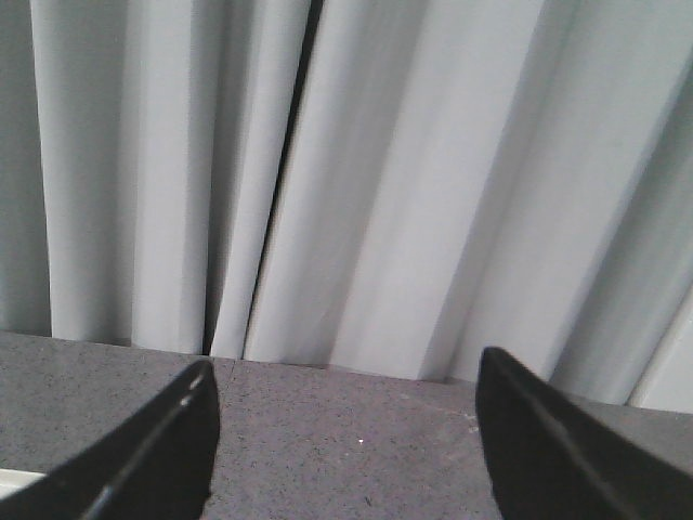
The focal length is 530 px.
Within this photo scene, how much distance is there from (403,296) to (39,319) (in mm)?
480

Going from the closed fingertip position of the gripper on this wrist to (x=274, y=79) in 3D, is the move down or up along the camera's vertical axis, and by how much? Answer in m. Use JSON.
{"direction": "up", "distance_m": 0.198}

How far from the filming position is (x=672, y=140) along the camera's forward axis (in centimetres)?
59.7

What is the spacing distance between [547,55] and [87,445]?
0.61 meters

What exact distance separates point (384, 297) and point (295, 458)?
0.730 ft

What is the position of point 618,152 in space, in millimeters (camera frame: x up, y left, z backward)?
(104, -302, -590)

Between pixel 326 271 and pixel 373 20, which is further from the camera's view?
pixel 326 271

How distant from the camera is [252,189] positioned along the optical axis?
1.911 feet

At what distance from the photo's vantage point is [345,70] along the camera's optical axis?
0.54m

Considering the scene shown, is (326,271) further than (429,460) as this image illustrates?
Yes

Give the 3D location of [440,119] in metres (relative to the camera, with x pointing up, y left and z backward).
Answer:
(0.138, -0.105, -0.577)

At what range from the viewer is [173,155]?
22.15 inches

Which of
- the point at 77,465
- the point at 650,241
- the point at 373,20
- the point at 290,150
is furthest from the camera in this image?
the point at 650,241

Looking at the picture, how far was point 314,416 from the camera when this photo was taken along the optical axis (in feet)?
2.06

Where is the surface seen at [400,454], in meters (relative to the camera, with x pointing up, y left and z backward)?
(-0.232, -0.064, -0.602)

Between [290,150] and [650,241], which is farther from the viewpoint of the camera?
[650,241]

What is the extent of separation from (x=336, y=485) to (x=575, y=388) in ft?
1.30

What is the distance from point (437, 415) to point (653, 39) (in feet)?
1.56

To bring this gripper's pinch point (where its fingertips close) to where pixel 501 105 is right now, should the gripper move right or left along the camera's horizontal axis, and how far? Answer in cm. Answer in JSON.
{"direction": "right", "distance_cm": 16.0}

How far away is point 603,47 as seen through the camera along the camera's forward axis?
1.824 ft

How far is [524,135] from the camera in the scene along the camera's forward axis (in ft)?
1.95

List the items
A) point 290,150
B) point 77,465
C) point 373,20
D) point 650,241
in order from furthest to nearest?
point 650,241, point 290,150, point 373,20, point 77,465

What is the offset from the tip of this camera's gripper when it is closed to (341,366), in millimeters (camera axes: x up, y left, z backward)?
(-133, 5, -621)

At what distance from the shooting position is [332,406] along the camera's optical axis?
2.127ft

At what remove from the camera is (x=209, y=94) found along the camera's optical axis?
21.59 inches

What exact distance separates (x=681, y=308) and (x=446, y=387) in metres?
0.31

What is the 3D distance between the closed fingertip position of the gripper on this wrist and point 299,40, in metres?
0.47
